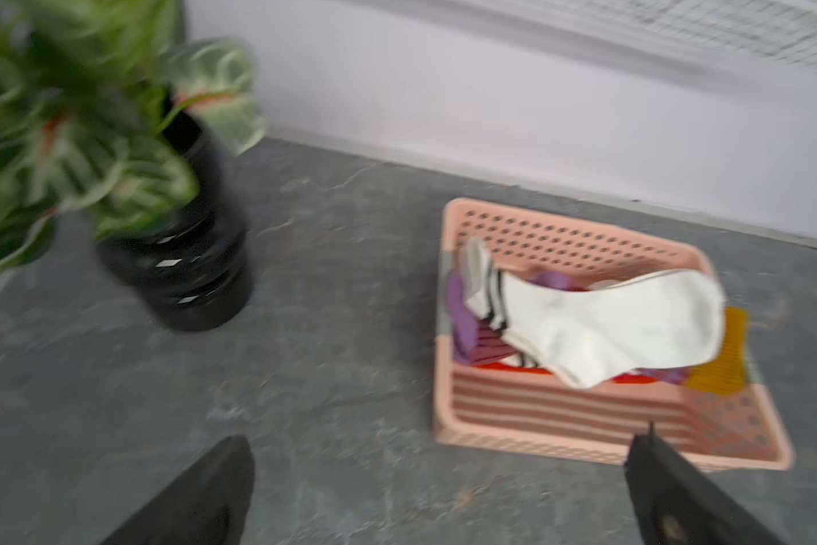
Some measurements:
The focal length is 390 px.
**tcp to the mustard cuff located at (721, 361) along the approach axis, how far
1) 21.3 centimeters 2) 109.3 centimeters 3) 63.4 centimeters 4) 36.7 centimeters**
1

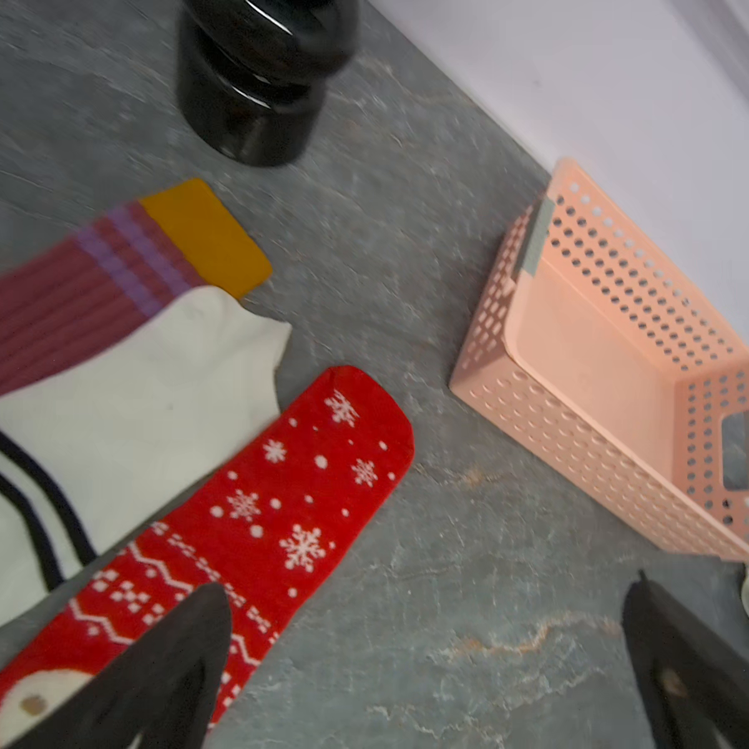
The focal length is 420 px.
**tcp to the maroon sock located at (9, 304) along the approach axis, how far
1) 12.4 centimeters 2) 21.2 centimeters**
1

